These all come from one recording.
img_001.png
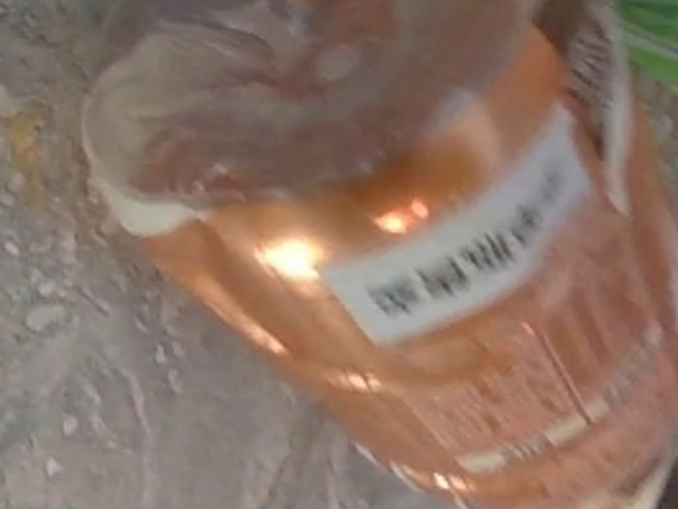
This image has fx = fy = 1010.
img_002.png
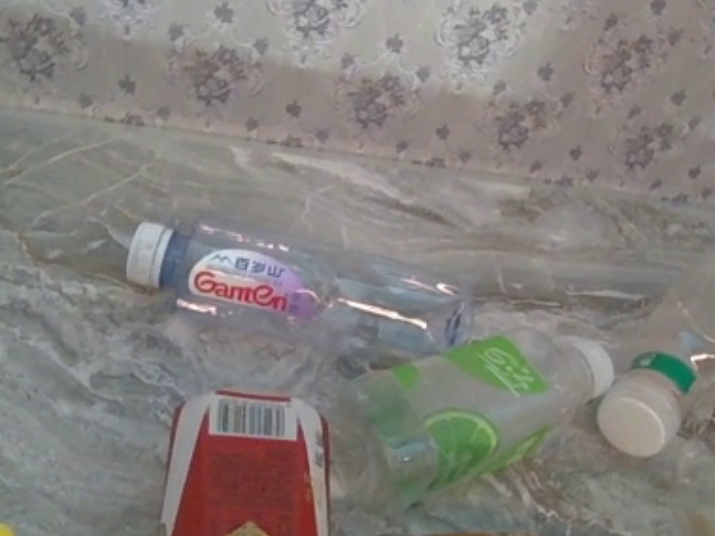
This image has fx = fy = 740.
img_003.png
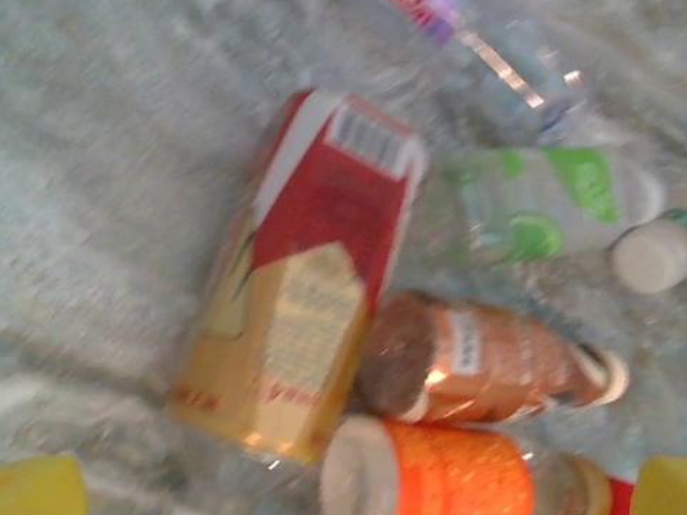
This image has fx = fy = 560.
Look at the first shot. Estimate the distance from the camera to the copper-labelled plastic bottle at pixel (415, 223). Around 9.2 centimetres.
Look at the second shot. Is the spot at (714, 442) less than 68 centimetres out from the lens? Yes.
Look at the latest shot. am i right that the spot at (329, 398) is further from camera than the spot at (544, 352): No.
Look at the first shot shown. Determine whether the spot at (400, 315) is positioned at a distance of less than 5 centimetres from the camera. No.
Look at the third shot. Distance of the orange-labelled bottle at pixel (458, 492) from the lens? Around 22.3 centimetres.
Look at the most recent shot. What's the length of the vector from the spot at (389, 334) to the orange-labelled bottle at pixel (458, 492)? Around 7.1 centimetres.
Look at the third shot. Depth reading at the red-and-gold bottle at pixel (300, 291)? Around 20.1 centimetres.
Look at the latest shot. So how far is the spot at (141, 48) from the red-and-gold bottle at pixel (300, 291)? Around 13.8 centimetres.
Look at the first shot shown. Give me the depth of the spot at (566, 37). Around 9.2 centimetres.
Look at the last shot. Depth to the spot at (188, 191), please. Around 25.3 centimetres.
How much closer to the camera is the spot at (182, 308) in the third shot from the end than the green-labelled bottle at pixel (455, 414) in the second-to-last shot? 17.9 centimetres.
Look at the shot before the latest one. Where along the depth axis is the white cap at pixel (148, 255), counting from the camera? Around 37.8 centimetres.
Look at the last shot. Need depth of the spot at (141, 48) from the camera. Around 25.1 centimetres.
